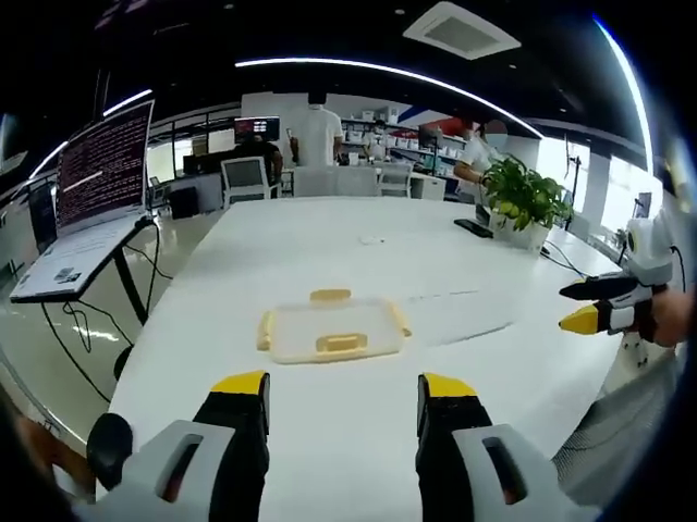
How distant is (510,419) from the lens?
6.71 inches

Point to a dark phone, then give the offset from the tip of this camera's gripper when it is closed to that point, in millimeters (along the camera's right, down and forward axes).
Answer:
(473, 227), offset (487, -209, 639)

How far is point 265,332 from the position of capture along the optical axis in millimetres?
289

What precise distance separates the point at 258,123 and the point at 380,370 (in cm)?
342.8

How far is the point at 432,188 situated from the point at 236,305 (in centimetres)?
351.6

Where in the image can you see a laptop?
(87, 196)

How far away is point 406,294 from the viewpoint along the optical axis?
39.4 centimetres

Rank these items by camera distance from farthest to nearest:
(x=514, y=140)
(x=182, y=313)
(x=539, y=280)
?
(x=514, y=140) > (x=539, y=280) > (x=182, y=313)

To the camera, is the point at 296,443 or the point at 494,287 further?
the point at 494,287

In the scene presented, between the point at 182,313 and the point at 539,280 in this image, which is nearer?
the point at 182,313

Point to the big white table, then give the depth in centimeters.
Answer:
(327, 246), 55.8 centimeters

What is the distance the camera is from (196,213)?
3.547 m

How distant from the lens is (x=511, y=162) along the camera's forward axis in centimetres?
63.4

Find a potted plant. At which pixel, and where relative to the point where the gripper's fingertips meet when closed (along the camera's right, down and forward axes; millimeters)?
(523,196), offset (619, -305, 464)

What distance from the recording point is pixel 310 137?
85.07 inches

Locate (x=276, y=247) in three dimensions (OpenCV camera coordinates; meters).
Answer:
(-0.167, -0.055, 0.544)

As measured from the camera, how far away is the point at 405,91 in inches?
164.69

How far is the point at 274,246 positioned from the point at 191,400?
1.373ft

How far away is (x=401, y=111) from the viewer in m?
4.956

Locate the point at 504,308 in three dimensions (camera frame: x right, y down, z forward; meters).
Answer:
(0.305, 0.073, 0.358)

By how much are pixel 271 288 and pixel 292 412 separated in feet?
0.768
